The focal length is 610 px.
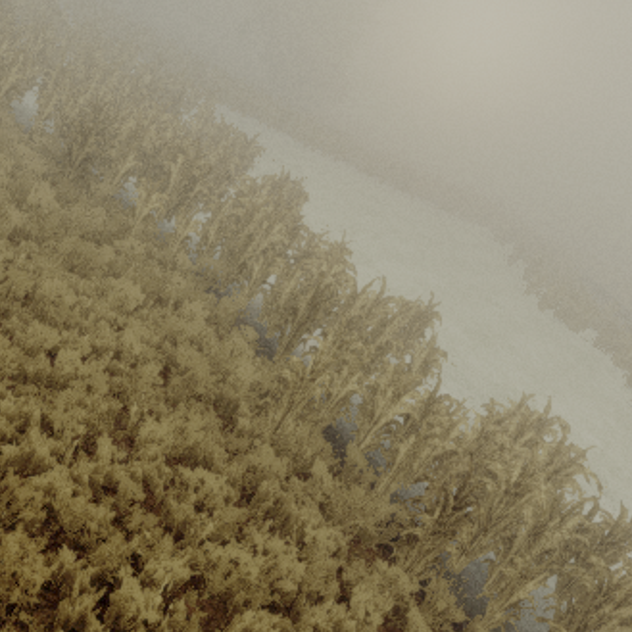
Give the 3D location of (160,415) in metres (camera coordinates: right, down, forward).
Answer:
(-2.05, 1.26, 8.05)

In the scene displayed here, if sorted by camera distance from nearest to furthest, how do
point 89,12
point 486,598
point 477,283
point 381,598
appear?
point 381,598, point 486,598, point 477,283, point 89,12

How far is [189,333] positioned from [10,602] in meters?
5.50

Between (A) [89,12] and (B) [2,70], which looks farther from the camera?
(A) [89,12]

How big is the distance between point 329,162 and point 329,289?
98.5 feet

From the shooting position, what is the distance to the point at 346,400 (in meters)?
9.58

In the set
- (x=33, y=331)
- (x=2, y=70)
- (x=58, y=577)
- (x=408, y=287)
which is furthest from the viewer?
(x=408, y=287)

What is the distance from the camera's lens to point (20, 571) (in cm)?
483

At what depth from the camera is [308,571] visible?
278 inches

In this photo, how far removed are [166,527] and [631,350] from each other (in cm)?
2447

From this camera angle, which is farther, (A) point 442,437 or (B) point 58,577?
(A) point 442,437

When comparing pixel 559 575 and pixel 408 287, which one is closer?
pixel 559 575

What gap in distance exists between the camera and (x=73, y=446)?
21.1ft

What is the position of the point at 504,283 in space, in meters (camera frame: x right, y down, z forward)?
(9.53, -1.93, 33.42)

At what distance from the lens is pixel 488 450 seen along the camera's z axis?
994cm

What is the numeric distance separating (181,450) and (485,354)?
47.1ft

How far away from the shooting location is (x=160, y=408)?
8.02 meters

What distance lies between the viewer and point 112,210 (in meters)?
12.4

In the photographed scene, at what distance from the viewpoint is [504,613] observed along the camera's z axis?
9009 millimetres

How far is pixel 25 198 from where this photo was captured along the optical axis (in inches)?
423

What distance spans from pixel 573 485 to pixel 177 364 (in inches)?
237
